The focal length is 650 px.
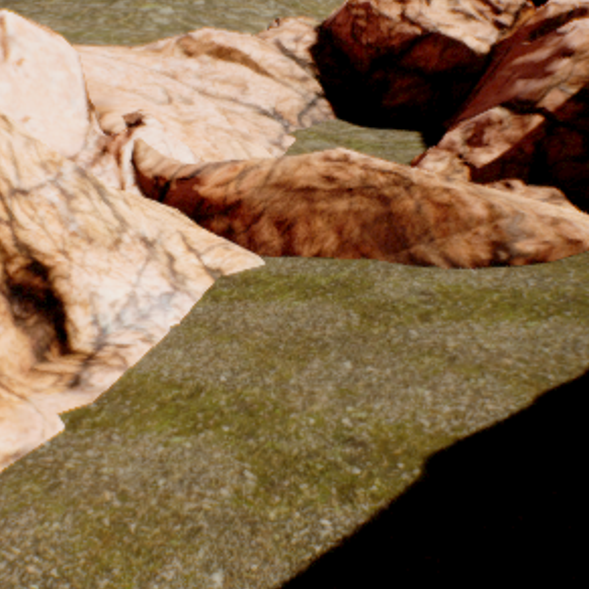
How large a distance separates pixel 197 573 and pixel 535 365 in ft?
13.3

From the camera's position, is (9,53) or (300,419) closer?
(300,419)

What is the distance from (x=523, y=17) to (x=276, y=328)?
15437 mm

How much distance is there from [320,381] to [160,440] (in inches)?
73.2

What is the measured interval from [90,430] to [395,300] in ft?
13.8

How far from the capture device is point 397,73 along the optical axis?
63.6 feet

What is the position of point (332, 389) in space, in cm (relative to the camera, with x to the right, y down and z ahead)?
(40, 99, 718)

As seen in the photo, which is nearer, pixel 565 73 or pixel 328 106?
pixel 565 73

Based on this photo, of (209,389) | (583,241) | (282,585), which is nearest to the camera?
(282,585)

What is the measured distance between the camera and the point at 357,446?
20.9ft

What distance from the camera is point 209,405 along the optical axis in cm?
700

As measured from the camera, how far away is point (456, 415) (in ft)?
21.3

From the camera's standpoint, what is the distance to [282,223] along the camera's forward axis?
423 inches

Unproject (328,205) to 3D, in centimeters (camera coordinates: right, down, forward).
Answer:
(55, -149, 1054)

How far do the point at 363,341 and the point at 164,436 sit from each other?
265 cm

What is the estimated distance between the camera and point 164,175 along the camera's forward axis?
1207 cm

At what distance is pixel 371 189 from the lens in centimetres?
1049

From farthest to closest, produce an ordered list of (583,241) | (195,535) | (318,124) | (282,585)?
(318,124), (583,241), (195,535), (282,585)

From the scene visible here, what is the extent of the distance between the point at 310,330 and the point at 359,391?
141 centimetres

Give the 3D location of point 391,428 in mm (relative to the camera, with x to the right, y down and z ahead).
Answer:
(925, 1256, 6507)

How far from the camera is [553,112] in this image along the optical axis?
1294 cm

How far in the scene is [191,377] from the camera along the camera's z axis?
7521 mm

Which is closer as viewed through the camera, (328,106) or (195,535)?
(195,535)
